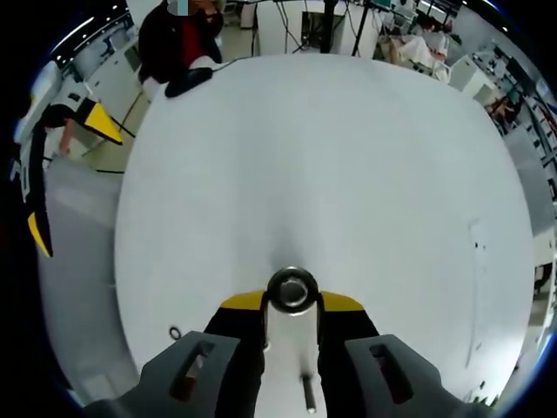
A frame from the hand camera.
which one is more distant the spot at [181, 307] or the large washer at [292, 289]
The spot at [181, 307] is further away.

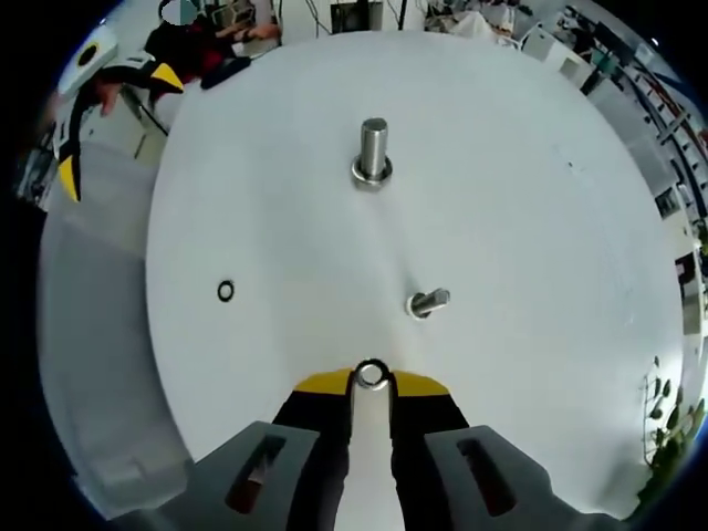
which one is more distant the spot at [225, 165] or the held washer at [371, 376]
The spot at [225, 165] is further away.

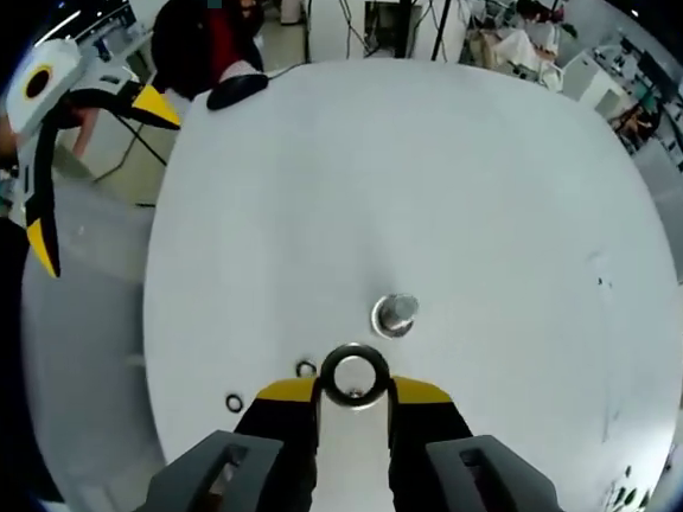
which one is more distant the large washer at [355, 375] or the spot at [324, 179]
The spot at [324, 179] is further away.

